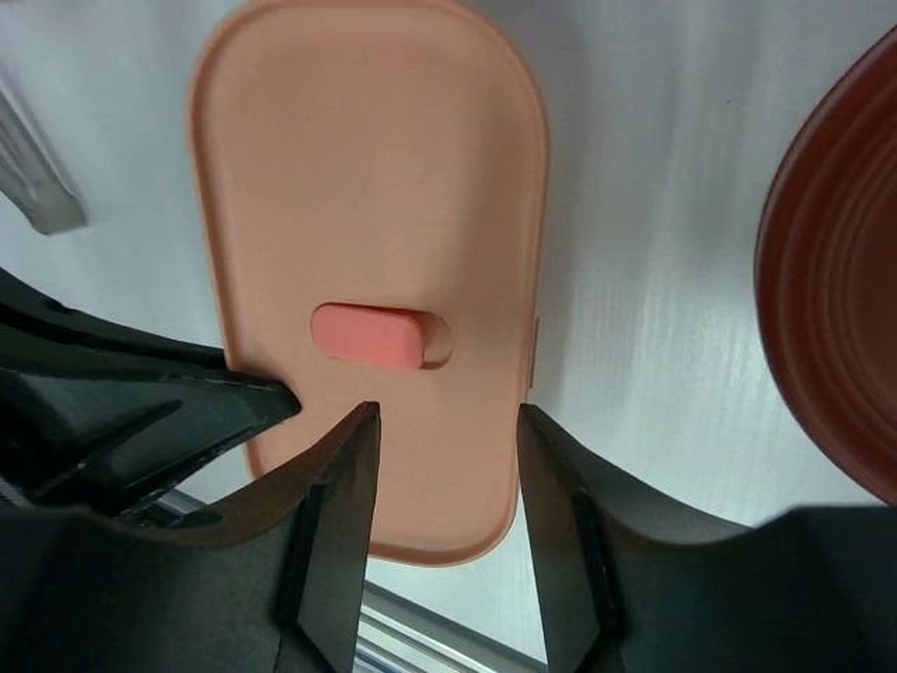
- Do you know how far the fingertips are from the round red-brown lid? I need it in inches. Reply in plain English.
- The round red-brown lid is located 3.7 inches from the end effector's fingertips.
